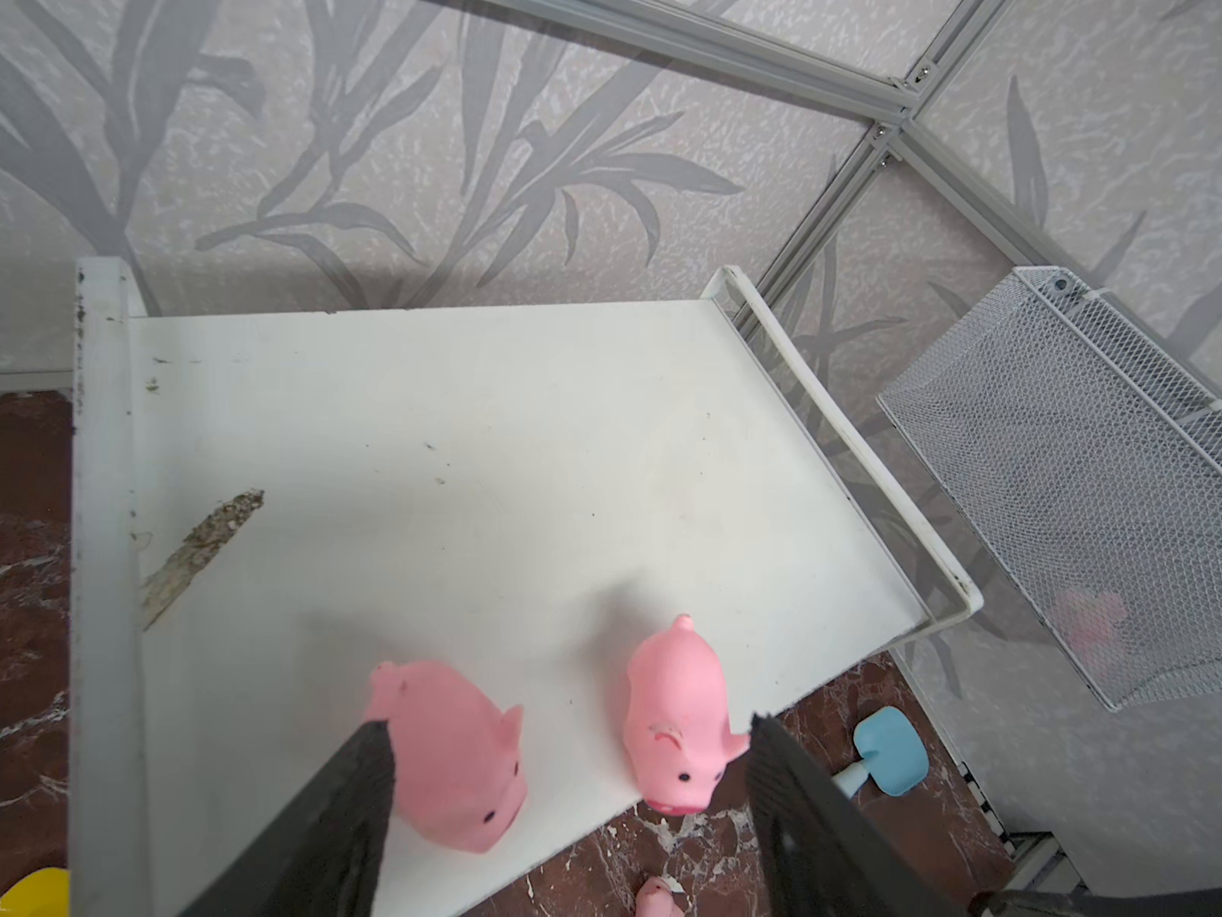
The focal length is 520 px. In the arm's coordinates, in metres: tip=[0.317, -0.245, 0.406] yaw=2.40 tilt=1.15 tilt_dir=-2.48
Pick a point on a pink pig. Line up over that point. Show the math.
Pink pig: pixel (453, 740)
Going straight down, the gripper lands at: (510, 783)
Gap right in the image: about -0.015 m
Gap up in the image: about 0.008 m
Image right, in the arm's axes = (cos(yaw), sin(yaw)) = (cos(2.40), sin(2.40)) = (-0.737, 0.675)
Image up, in the arm's axes = (-sin(yaw), cos(yaw)) = (-0.675, -0.737)
Move = gap right * image right + gap up * image up = -0.015 * (-0.737, 0.675) + 0.008 * (-0.675, -0.737) = (0.006, -0.016) m
New position = tip + move = (0.317, -0.245) + (0.006, -0.016) = (0.323, -0.261) m
Distance to move = sqrt(0.006^2 + (-0.016)^2) = 0.017 m
Lined up before moving (within 0.02 m)? 0.017 < 0.02, so yes
